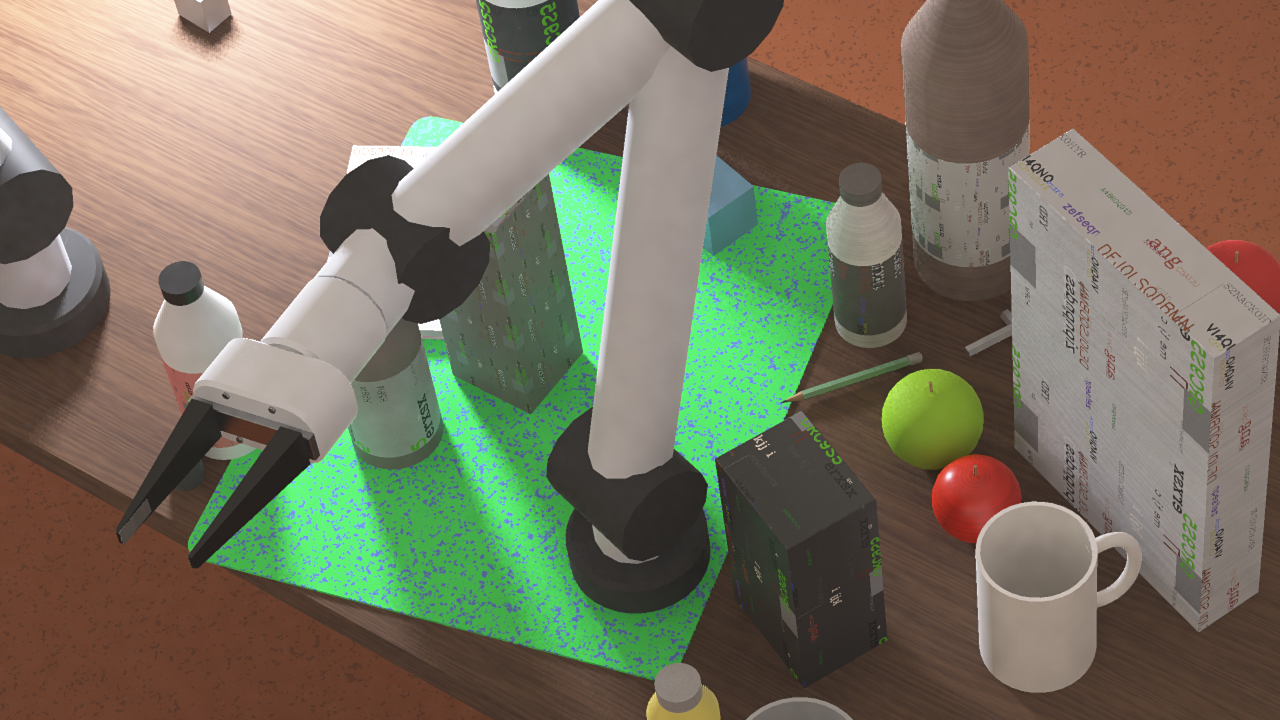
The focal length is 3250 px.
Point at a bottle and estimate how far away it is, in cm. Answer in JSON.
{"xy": [866, 260], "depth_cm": 231.6}
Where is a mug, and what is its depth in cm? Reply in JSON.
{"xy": [1041, 568], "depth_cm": 221.7}
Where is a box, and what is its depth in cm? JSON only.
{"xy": [1140, 376], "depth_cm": 208.0}
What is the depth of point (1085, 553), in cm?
216.5
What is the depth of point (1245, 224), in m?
3.229
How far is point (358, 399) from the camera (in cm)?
230.8
